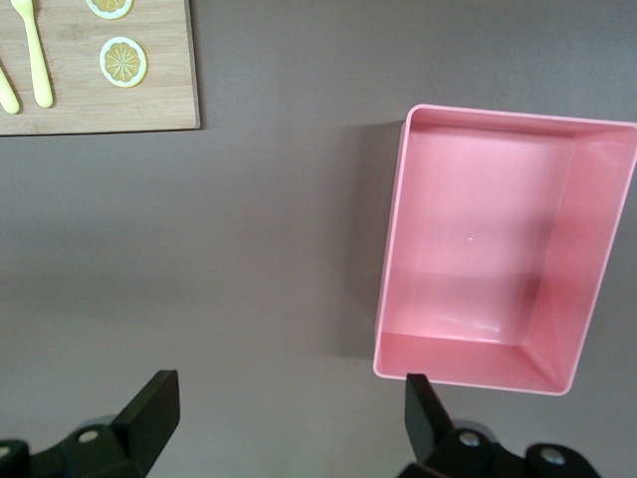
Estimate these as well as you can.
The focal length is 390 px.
Input: what depth is the spot at pixel 606,455 at
[m] Roughly is fine.
Output: 0.60
Input: what depth is the spot at pixel 264,17 at
[m] Roughly is fine.
Output: 0.47
Input: what depth is the spot at pixel 55,210 at
[m] Roughly is fine.
Output: 0.55
Input: what depth is the spot at pixel 139,72 at
[m] Roughly is fine.
Output: 0.49
Input: what depth is the spot at pixel 490,180 at
[m] Roughly is fine.
Output: 0.51
